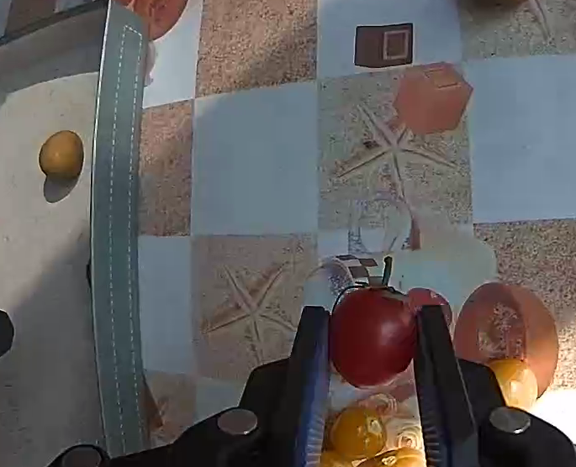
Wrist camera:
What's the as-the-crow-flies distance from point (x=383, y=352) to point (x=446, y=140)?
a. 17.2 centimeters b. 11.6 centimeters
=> b
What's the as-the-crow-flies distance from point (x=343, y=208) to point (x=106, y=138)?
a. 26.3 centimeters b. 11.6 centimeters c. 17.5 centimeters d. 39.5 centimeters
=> b
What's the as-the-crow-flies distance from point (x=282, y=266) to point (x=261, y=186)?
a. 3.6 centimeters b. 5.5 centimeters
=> a
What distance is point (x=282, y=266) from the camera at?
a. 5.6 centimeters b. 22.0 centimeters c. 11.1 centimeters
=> b
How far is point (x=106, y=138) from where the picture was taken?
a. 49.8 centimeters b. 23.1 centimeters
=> b
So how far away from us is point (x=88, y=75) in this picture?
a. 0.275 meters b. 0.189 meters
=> a
